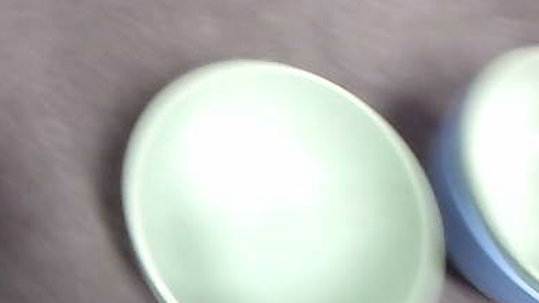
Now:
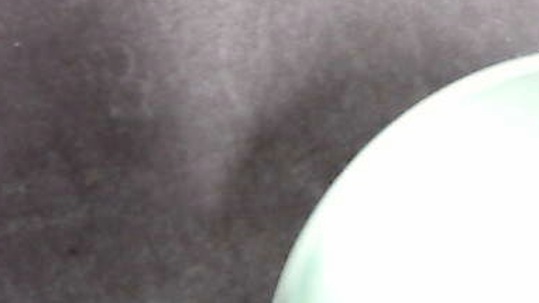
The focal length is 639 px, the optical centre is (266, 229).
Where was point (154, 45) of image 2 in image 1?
[67, 105]
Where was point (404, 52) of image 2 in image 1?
hidden
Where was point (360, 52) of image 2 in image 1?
hidden
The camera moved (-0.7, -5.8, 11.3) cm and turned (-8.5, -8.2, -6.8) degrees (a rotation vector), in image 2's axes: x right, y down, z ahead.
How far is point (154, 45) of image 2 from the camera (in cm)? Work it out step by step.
Match in image 1: (67, 105)
Lens distortion: small
Without the rotation = (67, 105) rotated by (8.5, 8.2, 6.8) degrees = (179, -9)
Shift in y = -9 − 45 = -54 px
Pixels from centre = -9 − 229 = -238 px
Depth = (focal length × move down − pixels from centre × move ahead) / shift = (639 × (-5.8) − (-238) × 11.3) / (-54) = (-3706.2 − (-2689.4)) / (-54) = -1016.8 / (-54) = 18.8 cm
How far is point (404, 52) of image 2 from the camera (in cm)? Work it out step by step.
Match in image 1: hidden, so can't triangulate
Depth by eye ≈ 21.1 cm
